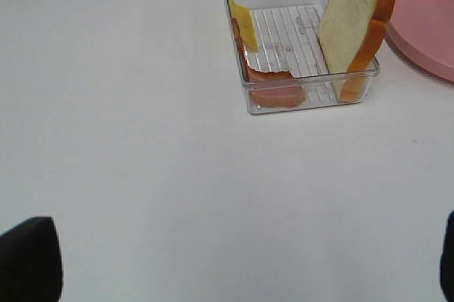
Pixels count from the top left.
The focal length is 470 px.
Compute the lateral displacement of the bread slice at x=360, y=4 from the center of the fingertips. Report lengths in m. 0.107 metres to the right
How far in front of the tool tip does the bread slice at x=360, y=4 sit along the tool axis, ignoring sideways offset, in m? 0.347 metres
